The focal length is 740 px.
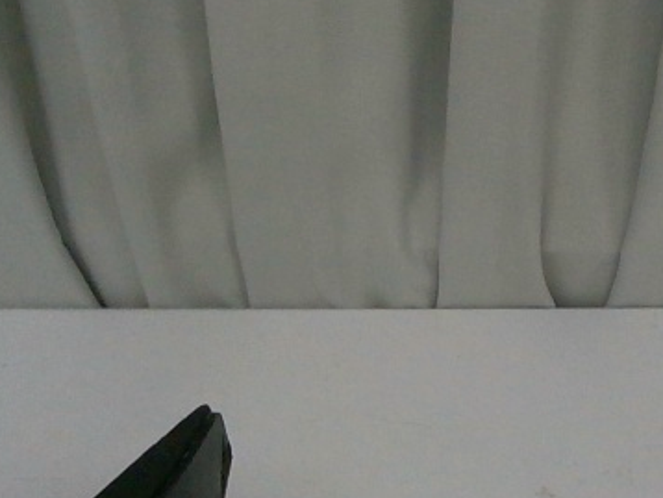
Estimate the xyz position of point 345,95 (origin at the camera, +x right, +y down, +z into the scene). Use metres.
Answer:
(0.009, -0.094, 0.454)

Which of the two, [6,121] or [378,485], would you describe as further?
[6,121]

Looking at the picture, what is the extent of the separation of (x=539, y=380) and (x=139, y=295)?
31.1cm

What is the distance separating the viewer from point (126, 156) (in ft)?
1.637

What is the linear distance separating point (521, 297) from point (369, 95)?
19.7 cm

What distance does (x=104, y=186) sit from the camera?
1.755ft

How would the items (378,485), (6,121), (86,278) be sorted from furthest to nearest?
(86,278)
(6,121)
(378,485)

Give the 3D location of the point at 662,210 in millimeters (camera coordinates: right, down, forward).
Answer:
(221, -26, 469)

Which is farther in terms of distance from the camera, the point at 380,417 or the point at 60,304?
the point at 60,304

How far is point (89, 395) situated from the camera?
513mm

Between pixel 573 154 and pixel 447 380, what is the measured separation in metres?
0.172

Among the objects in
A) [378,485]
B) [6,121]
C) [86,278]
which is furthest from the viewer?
[86,278]

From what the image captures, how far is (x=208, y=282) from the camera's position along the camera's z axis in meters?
0.576

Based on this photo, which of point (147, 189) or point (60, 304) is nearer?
point (147, 189)

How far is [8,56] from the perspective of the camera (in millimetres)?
488

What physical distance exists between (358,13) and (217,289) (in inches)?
9.78

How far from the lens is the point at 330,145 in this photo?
0.475 meters

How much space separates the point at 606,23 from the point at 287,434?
0.315 metres

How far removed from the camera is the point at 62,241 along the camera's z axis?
1.855ft

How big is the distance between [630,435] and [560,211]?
0.508 feet

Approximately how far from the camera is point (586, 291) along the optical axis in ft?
1.775

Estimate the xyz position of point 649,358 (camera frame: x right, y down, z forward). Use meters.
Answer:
(0.221, 0.077, 0.491)

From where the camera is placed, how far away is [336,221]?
517 millimetres
